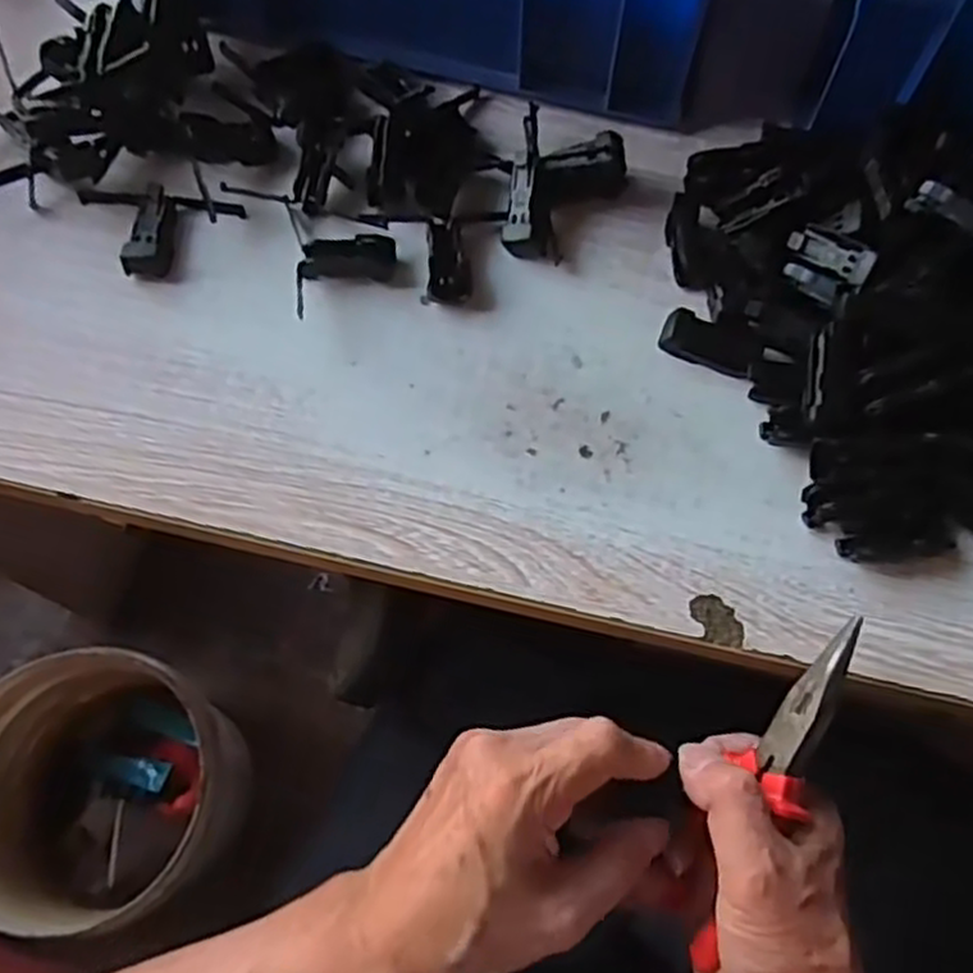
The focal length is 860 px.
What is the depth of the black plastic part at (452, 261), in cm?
43.4
